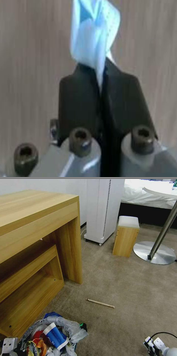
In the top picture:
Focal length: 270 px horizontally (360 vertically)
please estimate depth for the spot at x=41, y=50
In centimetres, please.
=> About 19.0 cm.
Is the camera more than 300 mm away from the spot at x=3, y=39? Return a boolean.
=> False
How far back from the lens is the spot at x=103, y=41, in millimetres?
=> It's 127 mm away.
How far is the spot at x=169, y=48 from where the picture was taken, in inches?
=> I'd estimate 7.8 in.
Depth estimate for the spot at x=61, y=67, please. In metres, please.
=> 0.196 m from the camera.
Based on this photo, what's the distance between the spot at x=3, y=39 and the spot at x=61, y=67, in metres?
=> 0.044 m or so.
